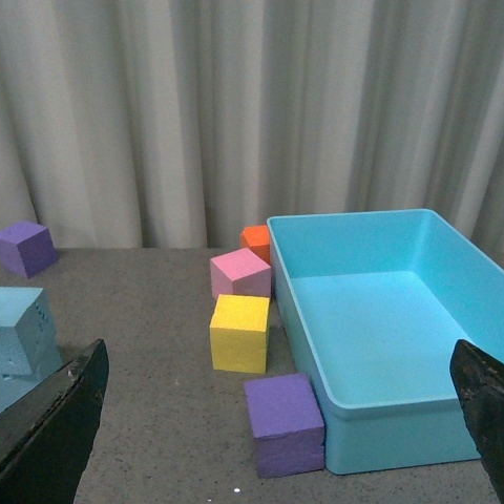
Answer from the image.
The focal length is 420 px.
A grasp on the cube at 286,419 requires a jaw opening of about 58 millimeters.
